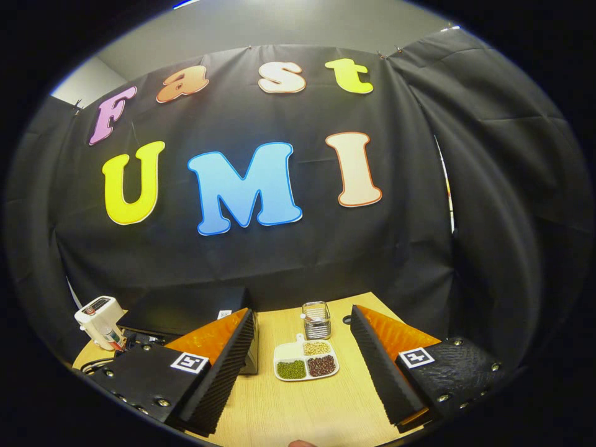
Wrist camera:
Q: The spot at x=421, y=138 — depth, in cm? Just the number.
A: 62.1
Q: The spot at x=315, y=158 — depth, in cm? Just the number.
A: 60.6
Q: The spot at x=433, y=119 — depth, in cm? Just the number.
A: 57.2
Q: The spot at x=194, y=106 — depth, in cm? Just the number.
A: 51.3
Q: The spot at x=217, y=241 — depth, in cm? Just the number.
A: 58.4
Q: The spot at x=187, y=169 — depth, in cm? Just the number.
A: 54.0
